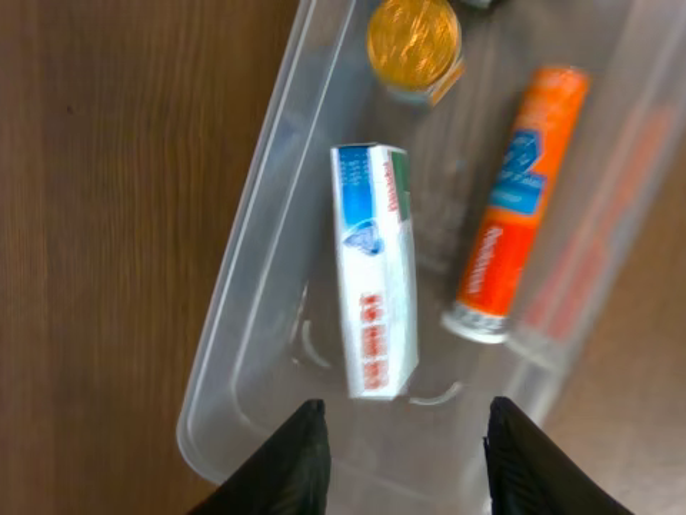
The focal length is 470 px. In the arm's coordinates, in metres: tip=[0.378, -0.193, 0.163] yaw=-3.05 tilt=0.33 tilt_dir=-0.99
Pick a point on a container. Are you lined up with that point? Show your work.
Container: at (643, 43)
Spot straight below the gripper: (459, 266)
Offset right in the picture ≈ 0.090 m
Offset up in the picture ≈ 0.119 m
Picture right, in the arm's axes = (cos(yaw), sin(yaw)) = (cos(-3.05), sin(-3.05)) = (-0.996, -0.091)
Picture up, in the arm's axes = (-sin(yaw), cos(yaw)) = (0.091, -0.996)
Move = offset right * picture right + offset up * picture up = 0.090 * (-0.996, -0.091) + 0.119 * (0.091, -0.996) = (-0.079, -0.127) m
Target = tip + move = (0.378, -0.193) + (-0.079, -0.127) = (0.299, -0.320) m
Distance to move = sqrt((-0.079)^2 + (-0.127)^2) = 0.150 m
Lined up (within 0.02 m)? 0.150 >= 0.02, so no
